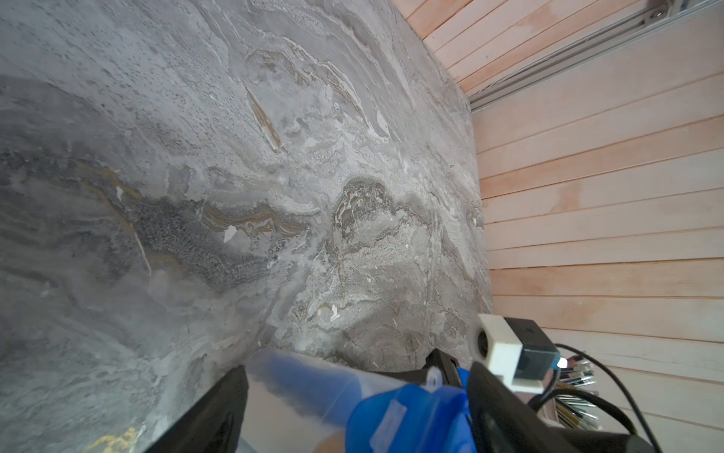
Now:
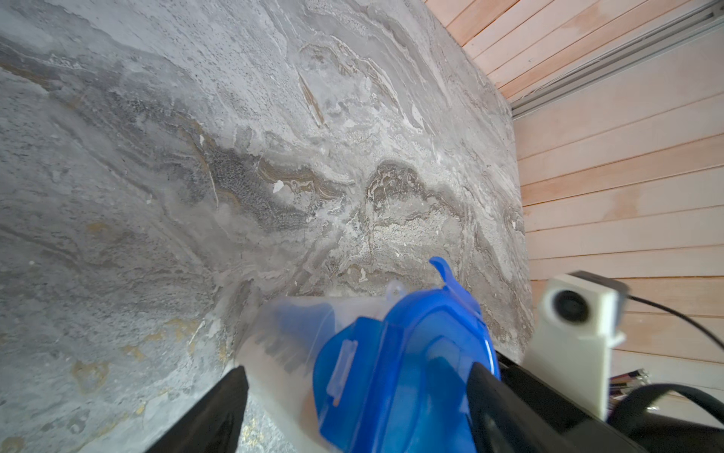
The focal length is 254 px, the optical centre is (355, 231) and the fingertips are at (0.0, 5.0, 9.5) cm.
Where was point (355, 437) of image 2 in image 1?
out of view
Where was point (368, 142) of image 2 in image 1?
[332, 160]
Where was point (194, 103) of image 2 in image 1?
[103, 144]
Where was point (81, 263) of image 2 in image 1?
out of view
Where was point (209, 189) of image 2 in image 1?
[137, 256]
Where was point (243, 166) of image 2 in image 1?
[182, 217]
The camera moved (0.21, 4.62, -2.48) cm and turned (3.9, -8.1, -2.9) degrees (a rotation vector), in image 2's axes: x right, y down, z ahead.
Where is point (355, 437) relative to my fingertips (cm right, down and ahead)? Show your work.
Match in image 1: out of view, so can't triangulate
Depth ≈ 8.1 cm
Right of the camera ≈ 0.0 cm
Down from the camera ≈ 6.2 cm
Offset = (right, down, depth) - fingertips = (0.0, 6.2, 8.1) - (0.0, 5.0, 9.5) = (0.0, 1.2, -1.4) cm
Between the fingers? yes
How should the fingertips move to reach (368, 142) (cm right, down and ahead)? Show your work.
Match in image 1: (332, 160)
Lens distortion: small
Corrected for the turn = (332, 160) rotated by (-3.9, 8.1, 2.9) degrees = (371, 178)
Parallax in y = 178 - 142 = 36 px
Pixels from centre = 178 - 231 = -53 px
Depth = (focal length × move down - pixels from centre × move ahead) / parallax = (254 × 4.62 - (-53) × (-2.48)) / 36 = (1173.48 - 131.44) / 36 = 1042.04 / 36 = 28.9 cm
Right of the camera ≈ 1.5 cm
Down from the camera ≈ -9.6 cm
Offset = (right, down, depth) - fingertips = (1.5, -9.6, 28.9) - (0.0, 5.0, 9.5) = (1.5, -14.6, 19.4) cm
Between the fingers? no
